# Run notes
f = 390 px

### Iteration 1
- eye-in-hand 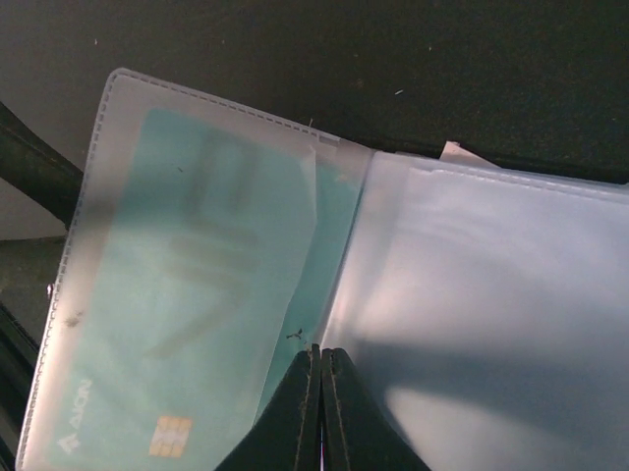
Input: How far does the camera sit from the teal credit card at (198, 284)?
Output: 88 millimetres

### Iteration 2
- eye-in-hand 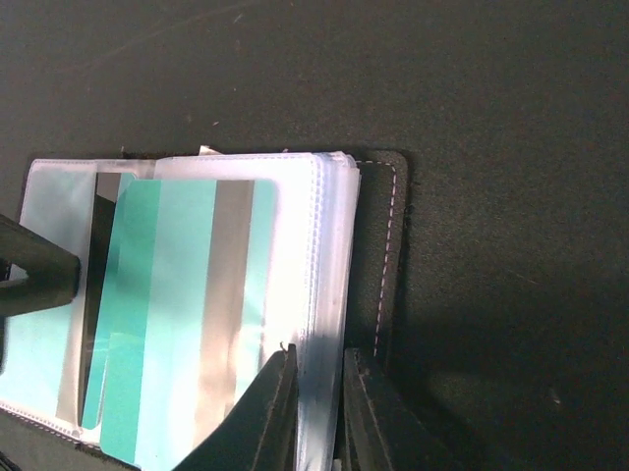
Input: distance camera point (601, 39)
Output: 87 millimetres
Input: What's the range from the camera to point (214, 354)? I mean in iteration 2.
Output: 106 millimetres
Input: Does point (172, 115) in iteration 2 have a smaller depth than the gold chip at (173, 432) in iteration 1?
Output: no
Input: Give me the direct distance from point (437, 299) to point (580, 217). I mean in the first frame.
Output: 32 millimetres
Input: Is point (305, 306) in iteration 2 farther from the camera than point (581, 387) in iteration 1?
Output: yes
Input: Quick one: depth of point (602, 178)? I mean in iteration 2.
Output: 84 millimetres
